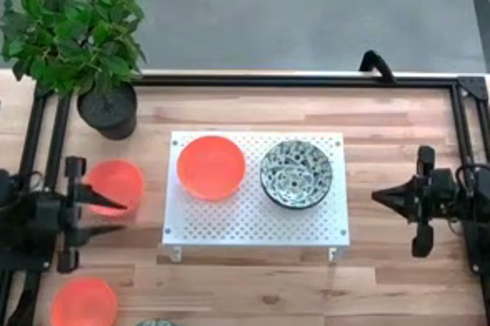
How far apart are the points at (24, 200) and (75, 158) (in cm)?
10.3
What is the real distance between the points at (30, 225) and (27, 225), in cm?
0.5
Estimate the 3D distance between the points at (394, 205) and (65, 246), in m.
0.55
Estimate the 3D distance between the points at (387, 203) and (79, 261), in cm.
52.5
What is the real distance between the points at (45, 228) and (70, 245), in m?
0.07
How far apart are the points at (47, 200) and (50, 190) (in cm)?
1.7
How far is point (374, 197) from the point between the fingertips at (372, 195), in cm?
0.6
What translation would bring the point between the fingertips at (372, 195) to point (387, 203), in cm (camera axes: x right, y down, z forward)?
2.4, 1.4, -0.7
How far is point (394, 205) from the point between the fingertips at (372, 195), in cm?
4.0
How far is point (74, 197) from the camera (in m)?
0.83
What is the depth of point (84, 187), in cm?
81.4
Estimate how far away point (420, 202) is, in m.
0.90
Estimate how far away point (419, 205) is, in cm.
89.3
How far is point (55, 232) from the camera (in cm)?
76.4
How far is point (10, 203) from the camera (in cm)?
77.3
